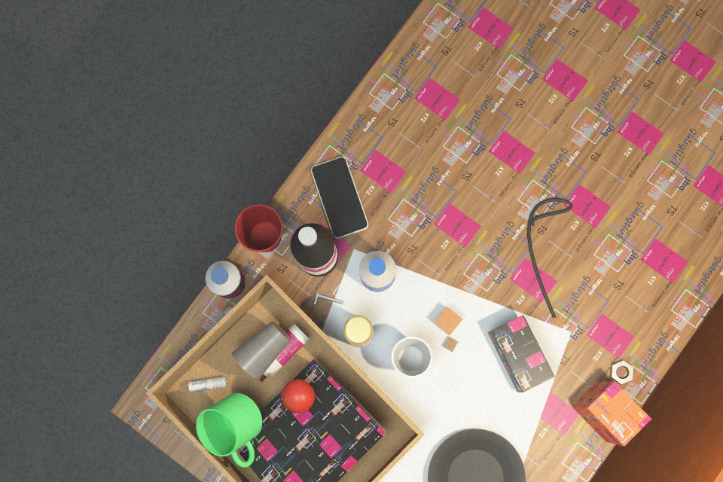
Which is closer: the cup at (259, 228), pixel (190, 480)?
cup at (259, 228)
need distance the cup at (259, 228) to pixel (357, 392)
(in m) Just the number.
0.36
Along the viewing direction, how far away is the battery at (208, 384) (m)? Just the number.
2.06
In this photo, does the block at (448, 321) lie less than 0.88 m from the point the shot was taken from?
no
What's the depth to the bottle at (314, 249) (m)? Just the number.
1.87
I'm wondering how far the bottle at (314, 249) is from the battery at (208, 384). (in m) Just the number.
0.37
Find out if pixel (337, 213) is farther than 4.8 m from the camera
no
